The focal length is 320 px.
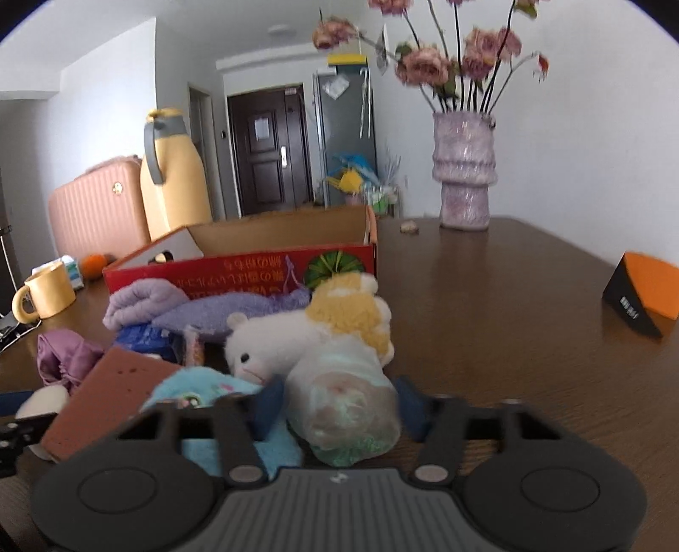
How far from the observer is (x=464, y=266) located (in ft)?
1.344

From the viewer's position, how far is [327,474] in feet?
0.199

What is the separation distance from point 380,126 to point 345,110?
477mm

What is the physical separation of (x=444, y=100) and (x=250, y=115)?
4.650 metres

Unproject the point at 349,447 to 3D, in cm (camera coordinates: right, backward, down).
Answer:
(0.4, -13.7, 6.6)

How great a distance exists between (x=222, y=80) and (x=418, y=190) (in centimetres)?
410.9

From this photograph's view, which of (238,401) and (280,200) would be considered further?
(280,200)

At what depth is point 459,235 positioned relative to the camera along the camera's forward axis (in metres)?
0.554

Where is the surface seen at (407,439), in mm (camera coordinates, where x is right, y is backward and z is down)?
(39, -171, 79)

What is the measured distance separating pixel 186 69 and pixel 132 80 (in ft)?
2.901

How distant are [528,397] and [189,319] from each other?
0.270m

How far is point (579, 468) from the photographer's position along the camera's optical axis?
1.98 inches

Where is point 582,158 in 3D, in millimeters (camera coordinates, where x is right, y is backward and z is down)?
(455, -414, -276)

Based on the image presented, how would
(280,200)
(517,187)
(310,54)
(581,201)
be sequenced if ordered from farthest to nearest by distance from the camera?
(280,200), (310,54), (517,187), (581,201)

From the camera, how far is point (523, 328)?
26.1 cm

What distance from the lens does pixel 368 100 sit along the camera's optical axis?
2600mm

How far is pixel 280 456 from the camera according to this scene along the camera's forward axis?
0.135 m

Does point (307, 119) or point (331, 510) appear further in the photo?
point (307, 119)

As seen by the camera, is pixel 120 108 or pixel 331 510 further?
pixel 120 108

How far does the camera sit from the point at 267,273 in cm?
29.8

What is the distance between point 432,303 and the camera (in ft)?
1.055

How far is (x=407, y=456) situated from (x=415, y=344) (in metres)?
0.115

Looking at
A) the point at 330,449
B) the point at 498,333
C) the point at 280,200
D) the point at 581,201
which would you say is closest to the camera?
the point at 330,449
